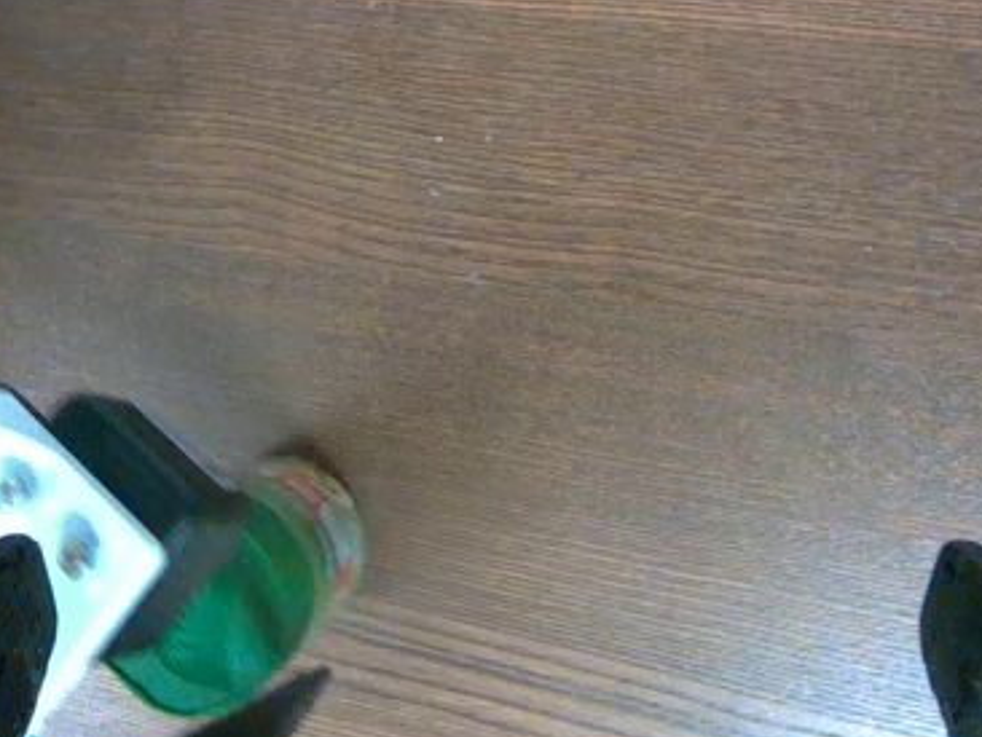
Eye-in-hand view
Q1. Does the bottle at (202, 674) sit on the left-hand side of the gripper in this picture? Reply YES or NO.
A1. YES

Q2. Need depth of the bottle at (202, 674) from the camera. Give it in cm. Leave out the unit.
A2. 25.5

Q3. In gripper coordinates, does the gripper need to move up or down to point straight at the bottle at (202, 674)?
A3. down

